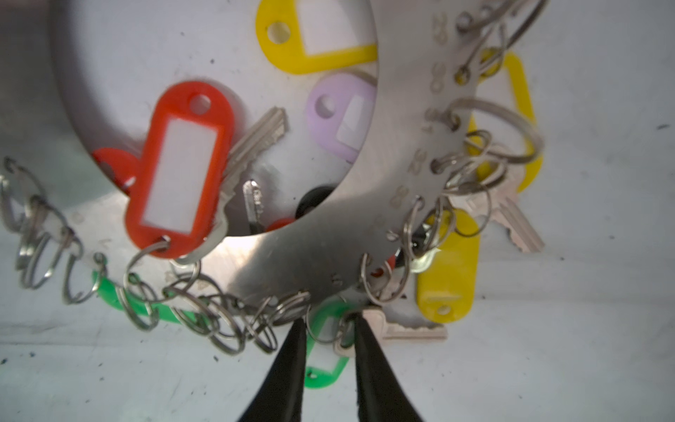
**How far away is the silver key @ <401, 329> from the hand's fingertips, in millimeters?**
36

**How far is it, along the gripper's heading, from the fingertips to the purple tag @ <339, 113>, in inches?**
0.7

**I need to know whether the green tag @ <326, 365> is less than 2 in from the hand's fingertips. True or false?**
true

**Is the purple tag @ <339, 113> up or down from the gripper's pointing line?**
up

